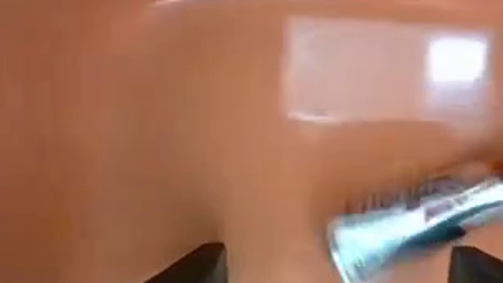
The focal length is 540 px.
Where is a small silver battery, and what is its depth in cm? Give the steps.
Location: (417, 217)
Edges: (430, 179), (459, 236)
Span in the image = √((459 - 430)² + (236 - 179)²) = 64 px
True span ≈ 1.5 cm
Depth = focal length · true span / span in the image = 540 · 1.5 / 64 = 12.7 cm
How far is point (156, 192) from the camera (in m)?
0.12
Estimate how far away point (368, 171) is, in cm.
12.8
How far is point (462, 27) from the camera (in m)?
0.13
